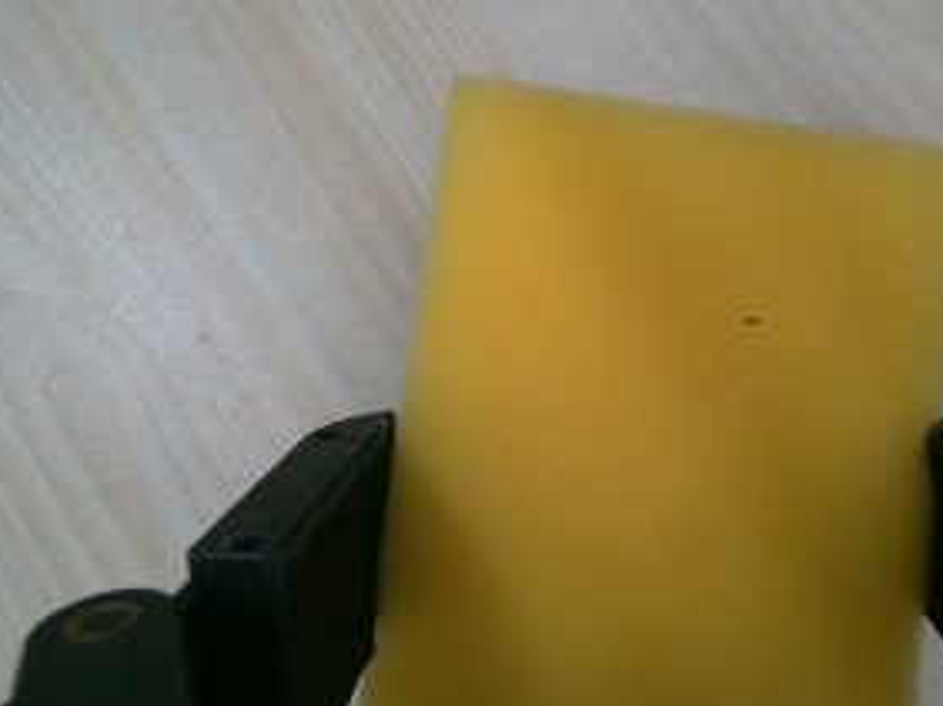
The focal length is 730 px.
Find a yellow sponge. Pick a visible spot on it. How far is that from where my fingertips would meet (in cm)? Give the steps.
Where the fingertips would meet: pixel (634, 443), depth ≈ 11.2 cm
Yellow sponge: pixel (660, 523), depth ≈ 7.8 cm
Ahead = object depth - fingertip depth = 7.8 - 11.2 = -3.4 cm
Right of the fingertips ≈ 0.0 cm
Down from the fingertips ≈ 0.7 cm
Distance = √(ahead² + right² + down²) = √((-3.4)² + 0.0² + 0.7²) = 3.5 cm
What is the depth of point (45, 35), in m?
0.126
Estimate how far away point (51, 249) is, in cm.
12.3
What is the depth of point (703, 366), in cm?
7.9
